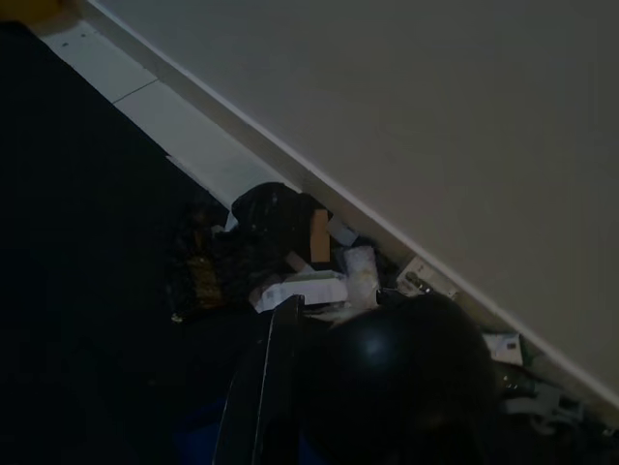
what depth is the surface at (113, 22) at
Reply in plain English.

Around 99.1 centimeters.

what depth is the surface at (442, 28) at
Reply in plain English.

Around 47.9 centimeters.

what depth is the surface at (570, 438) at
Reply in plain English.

Around 72.5 centimeters.

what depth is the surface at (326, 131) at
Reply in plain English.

Around 74.5 centimeters.

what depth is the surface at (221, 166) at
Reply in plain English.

Around 92.2 centimeters.

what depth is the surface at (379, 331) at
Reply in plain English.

Around 7.7 centimeters.

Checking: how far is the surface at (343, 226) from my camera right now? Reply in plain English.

Estimated at 85.1 centimeters.

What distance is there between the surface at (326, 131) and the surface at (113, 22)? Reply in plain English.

My estimate is 67.9 centimeters.

